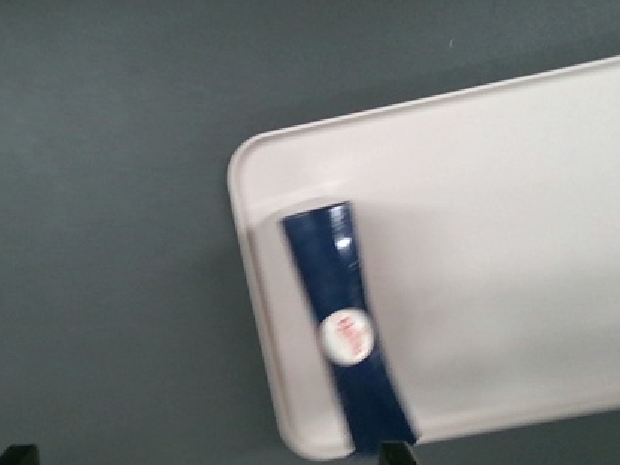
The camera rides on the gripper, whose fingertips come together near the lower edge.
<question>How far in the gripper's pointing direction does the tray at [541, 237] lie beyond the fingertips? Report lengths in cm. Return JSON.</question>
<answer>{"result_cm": 26.9}</answer>
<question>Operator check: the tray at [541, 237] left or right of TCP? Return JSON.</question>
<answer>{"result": "right"}</answer>
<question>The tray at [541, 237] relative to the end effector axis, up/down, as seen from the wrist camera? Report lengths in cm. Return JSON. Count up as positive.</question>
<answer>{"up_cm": 2.3}</answer>
